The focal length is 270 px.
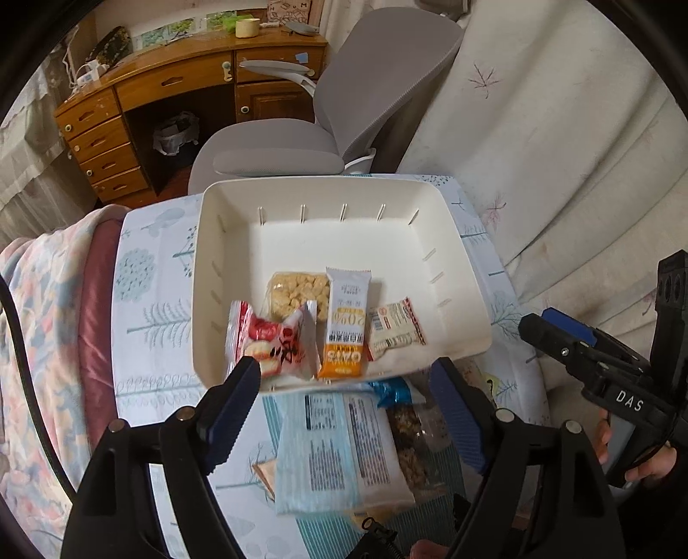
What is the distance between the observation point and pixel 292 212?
355mm

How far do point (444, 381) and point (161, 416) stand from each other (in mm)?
319

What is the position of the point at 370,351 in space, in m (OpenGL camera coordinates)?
(0.034, -0.071, -0.310)

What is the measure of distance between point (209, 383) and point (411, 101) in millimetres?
616

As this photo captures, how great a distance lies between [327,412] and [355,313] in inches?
4.40

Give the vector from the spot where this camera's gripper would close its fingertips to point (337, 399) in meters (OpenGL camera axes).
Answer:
(-0.005, -0.080, -0.139)

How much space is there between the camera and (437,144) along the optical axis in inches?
17.64

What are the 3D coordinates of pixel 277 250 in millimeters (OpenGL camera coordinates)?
(-88, 57, -352)

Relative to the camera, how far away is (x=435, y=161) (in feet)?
1.590

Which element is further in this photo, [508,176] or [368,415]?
[508,176]

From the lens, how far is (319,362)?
288mm

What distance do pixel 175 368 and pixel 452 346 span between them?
0.358 metres

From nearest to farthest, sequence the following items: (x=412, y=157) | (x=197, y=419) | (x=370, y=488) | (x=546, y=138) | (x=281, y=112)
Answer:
(x=197, y=419)
(x=370, y=488)
(x=546, y=138)
(x=412, y=157)
(x=281, y=112)

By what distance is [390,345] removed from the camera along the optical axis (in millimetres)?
311

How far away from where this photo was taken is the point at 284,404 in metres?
0.258

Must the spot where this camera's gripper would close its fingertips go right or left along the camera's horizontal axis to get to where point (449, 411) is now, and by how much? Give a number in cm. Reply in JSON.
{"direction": "right", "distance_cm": 4.1}

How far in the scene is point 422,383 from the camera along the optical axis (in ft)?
0.963

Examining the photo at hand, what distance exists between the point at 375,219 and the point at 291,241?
13.5 centimetres

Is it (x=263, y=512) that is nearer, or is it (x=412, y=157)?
(x=263, y=512)

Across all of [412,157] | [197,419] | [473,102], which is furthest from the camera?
[412,157]

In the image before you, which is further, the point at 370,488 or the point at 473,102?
the point at 473,102

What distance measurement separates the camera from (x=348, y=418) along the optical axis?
0.251m

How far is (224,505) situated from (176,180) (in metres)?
1.452

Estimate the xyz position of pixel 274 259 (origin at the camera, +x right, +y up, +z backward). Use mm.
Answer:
(-91, 43, -346)

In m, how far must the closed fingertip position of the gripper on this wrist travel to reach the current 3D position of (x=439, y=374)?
0.050

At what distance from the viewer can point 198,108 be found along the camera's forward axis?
103.8 cm

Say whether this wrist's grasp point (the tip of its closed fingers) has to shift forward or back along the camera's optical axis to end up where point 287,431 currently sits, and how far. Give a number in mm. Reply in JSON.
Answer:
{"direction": "forward", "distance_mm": 99}
